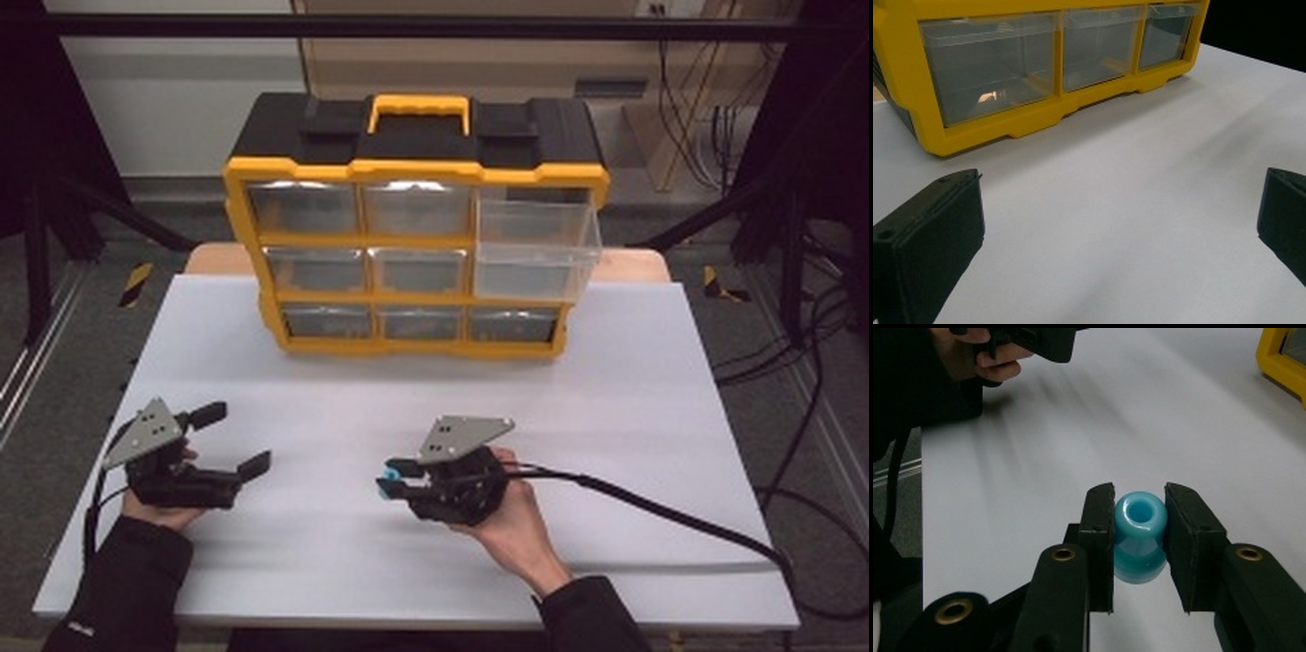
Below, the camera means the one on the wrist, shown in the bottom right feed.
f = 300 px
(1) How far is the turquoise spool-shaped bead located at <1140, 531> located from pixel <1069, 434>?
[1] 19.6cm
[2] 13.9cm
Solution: [1]
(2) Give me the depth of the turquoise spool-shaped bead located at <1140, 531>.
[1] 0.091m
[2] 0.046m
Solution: [1]
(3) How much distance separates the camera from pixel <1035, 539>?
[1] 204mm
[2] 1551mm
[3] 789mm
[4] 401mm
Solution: [1]
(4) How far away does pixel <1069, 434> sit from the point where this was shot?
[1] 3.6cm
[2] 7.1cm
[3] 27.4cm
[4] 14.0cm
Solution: [3]
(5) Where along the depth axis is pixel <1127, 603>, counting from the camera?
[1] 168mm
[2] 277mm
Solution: [1]
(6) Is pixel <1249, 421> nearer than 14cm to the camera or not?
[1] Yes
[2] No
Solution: [2]
